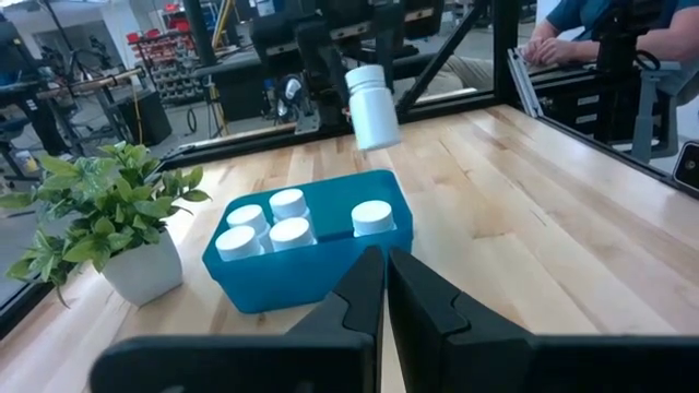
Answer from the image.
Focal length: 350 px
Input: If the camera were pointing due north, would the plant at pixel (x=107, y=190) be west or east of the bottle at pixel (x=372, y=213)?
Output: West
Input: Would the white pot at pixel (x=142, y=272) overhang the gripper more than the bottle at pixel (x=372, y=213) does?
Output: Yes
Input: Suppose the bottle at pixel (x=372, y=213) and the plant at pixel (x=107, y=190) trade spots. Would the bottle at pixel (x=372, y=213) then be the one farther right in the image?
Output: No
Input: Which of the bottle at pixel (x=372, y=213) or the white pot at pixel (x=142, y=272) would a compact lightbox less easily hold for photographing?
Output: The white pot
